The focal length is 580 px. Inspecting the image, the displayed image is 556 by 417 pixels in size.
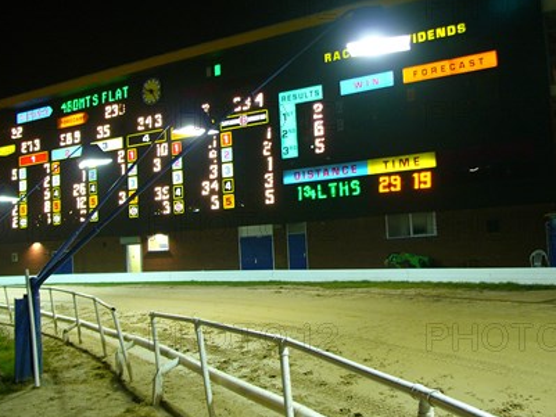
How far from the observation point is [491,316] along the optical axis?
39.1 feet

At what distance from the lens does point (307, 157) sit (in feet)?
80.6

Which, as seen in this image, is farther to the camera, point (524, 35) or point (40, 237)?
point (40, 237)

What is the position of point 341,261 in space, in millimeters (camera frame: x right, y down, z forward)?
(2675, 2197, 24424)

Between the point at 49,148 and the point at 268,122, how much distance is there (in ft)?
50.5

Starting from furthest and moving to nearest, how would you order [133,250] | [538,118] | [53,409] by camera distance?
1. [133,250]
2. [538,118]
3. [53,409]

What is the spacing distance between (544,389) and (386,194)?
54.6 feet

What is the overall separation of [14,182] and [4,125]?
4.48 metres

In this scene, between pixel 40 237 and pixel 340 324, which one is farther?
pixel 40 237

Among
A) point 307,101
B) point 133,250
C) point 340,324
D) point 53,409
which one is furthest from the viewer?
point 133,250

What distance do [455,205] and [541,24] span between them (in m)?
7.29

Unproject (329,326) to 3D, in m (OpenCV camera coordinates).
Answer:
(1.03, 2.35, 11.68)

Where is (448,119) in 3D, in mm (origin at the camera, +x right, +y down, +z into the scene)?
(6413, -3342, 21688)

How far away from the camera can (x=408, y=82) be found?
73.7 feet

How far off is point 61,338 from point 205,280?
1244 centimetres

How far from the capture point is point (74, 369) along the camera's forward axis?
30.3ft

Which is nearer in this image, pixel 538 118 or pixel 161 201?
pixel 538 118

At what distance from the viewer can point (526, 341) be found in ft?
30.5

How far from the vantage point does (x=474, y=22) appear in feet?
70.6

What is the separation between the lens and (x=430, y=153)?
22.1 m

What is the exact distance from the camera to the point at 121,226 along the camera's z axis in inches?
1204

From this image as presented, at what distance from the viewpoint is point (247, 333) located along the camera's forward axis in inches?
192

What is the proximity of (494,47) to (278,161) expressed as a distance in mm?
9767
